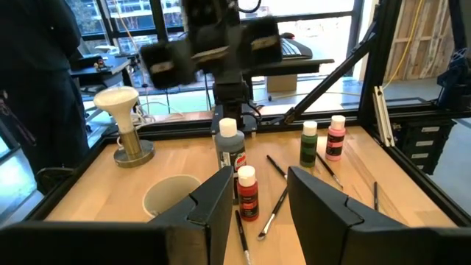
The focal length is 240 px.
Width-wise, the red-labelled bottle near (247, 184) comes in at 2.9 centimetres.
